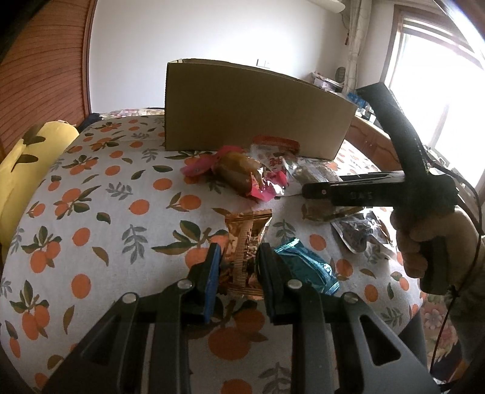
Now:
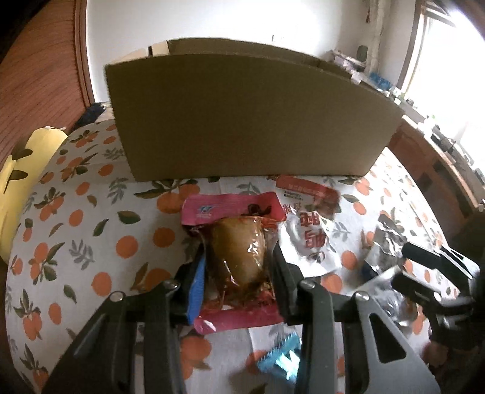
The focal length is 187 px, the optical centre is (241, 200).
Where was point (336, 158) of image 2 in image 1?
[308, 141]
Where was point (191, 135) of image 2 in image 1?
[213, 116]
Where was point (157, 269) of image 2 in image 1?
[189, 195]
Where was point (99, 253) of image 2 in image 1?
[137, 189]
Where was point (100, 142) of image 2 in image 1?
[125, 129]
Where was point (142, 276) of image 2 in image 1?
[176, 199]
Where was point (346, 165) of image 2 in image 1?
[315, 148]
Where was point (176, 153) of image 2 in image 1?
[201, 129]
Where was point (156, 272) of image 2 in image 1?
[188, 197]
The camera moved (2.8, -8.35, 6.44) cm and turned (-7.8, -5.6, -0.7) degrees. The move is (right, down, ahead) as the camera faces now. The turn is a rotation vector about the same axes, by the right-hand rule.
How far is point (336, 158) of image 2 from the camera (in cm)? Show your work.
Same point in image 1: (308, 141)
Lens distortion: too large to triangulate
Depth by eye: about 19.4 cm
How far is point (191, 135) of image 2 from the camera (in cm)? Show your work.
Same point in image 1: (213, 116)
Lens distortion: too large to triangulate
Depth by eye: about 14.2 cm
